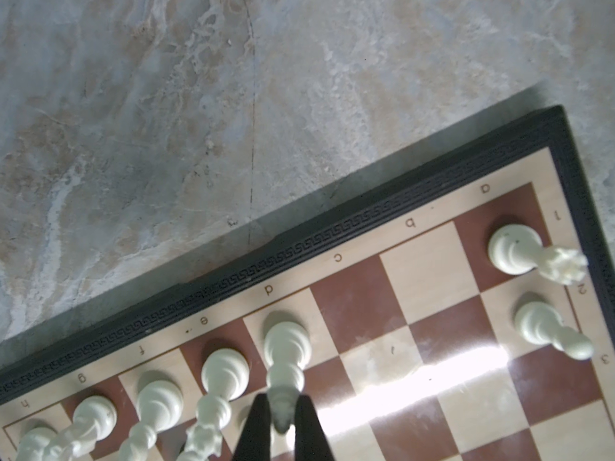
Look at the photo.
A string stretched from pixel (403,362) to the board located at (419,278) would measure 3.5 cm.
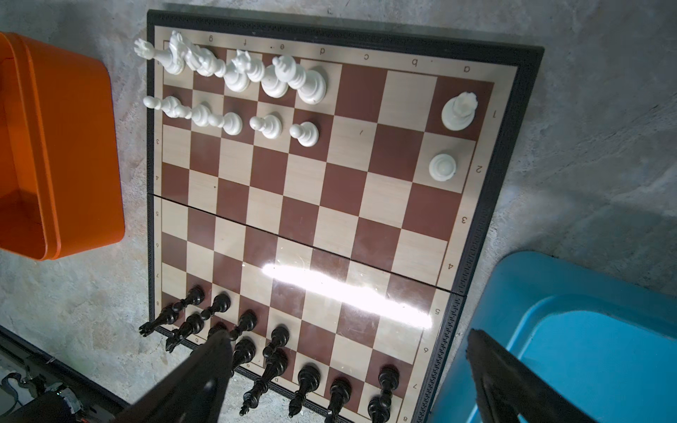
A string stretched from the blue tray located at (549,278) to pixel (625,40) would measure 12.9 cm.
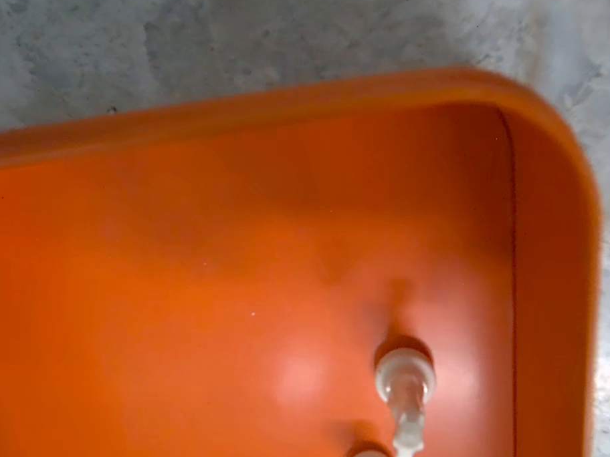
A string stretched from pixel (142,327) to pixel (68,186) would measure 4.4 cm.
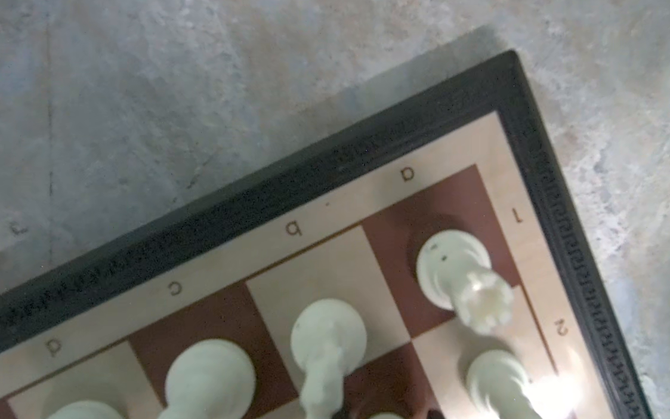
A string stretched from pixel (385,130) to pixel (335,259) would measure 3.2 cm.
